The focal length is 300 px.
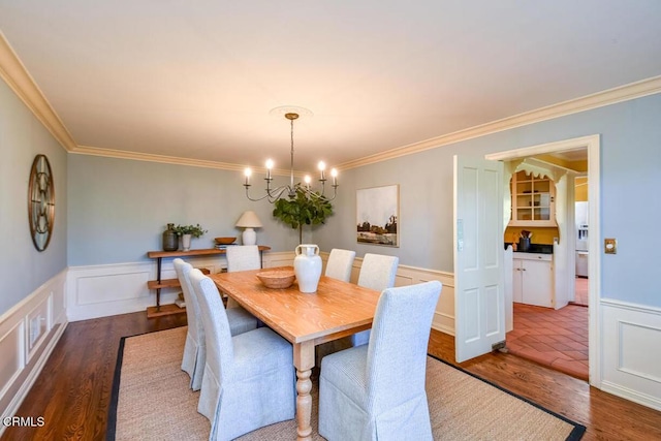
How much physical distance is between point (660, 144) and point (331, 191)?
13.0 feet

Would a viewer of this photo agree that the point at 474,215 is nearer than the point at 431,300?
No

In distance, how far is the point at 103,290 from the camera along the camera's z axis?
400 cm

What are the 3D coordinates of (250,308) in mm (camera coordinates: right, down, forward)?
(-538, 590, 1988)

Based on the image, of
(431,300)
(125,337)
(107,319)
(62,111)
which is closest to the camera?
(431,300)

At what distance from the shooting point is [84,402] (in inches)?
82.7

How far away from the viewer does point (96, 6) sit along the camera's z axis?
1.35m

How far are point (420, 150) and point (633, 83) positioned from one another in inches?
74.2

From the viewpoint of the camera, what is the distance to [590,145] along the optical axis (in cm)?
234

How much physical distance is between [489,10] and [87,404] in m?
3.41

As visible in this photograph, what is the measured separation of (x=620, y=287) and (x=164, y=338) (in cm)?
421

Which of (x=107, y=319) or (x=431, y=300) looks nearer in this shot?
(x=431, y=300)

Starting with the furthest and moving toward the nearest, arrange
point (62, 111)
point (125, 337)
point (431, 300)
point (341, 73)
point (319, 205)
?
point (319, 205) > point (125, 337) > point (62, 111) > point (341, 73) > point (431, 300)

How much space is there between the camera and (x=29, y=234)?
2385 millimetres

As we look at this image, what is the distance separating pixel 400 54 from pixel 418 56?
0.12 metres

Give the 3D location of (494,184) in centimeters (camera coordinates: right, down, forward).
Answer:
(164, -36, 296)

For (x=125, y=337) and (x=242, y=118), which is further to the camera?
(x=125, y=337)

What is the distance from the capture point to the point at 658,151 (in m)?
2.07

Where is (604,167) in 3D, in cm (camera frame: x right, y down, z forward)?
(212, -41, 229)

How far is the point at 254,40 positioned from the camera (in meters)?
1.61

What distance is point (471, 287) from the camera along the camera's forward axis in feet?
9.13

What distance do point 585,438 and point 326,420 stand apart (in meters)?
1.55

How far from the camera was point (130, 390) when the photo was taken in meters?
2.23
